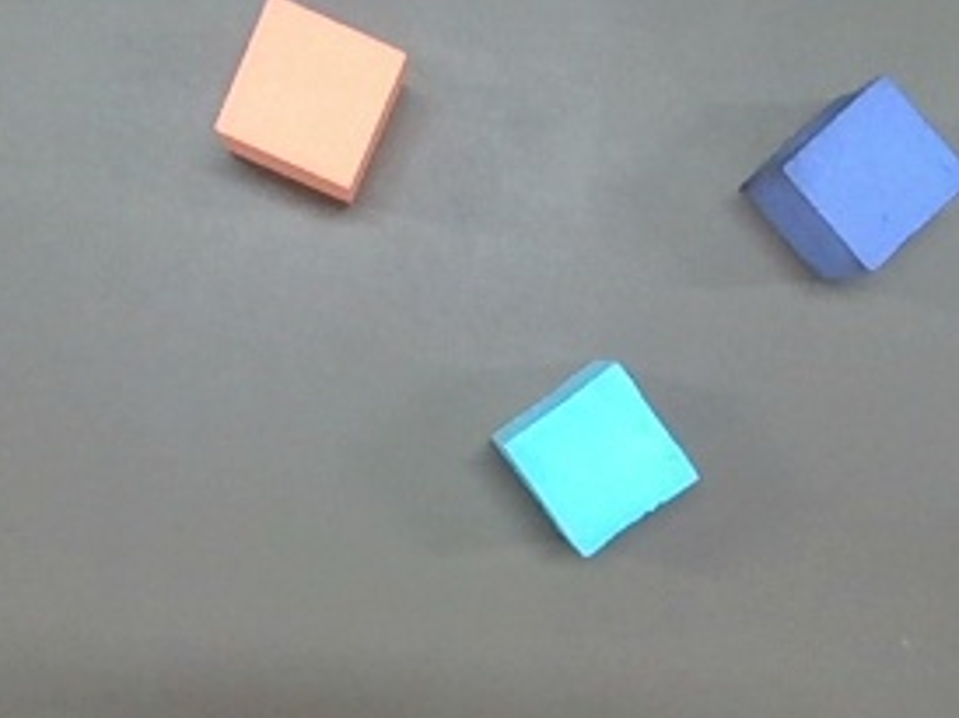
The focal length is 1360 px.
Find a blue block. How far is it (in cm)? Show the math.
Position in the image: (593, 450)
Endpoints: (552, 396), (640, 518)
Span in pixels = sqrt((640 - 552)^2 + (518 - 396)^2) = 150 px
Real span: about 6.3 cm
Depth = focal length * real span / span in pixels = 1360 * 6.3 / 150 = 57.1 cm
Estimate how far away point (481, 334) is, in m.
0.619
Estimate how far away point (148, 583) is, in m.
0.625
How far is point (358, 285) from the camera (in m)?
0.614
